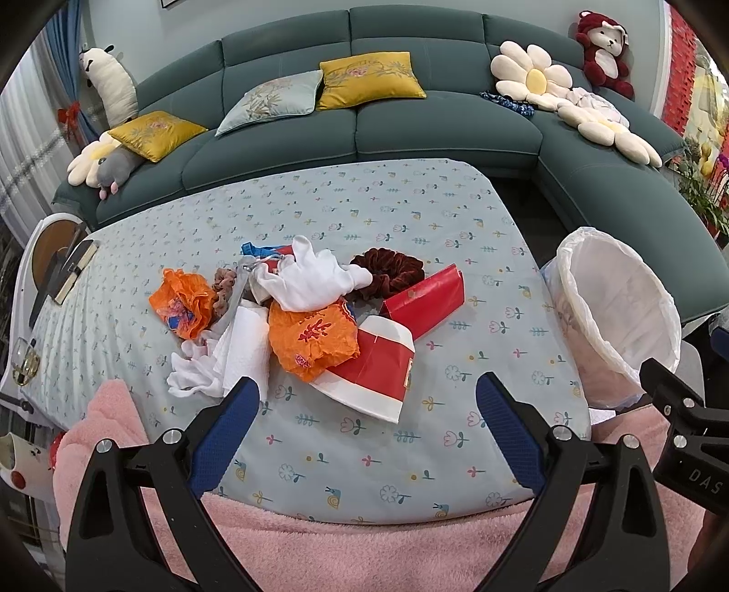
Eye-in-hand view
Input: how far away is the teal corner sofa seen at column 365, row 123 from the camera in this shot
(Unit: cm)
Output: 83.5 centimetres.
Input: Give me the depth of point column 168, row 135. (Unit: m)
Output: 0.937 metres.
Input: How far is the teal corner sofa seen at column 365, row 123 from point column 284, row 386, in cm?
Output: 89.1 centimetres.
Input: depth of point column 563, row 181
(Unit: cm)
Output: 67.6 centimetres.
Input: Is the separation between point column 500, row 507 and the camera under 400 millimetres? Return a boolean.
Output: True
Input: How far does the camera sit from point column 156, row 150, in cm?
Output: 89.1 centimetres.
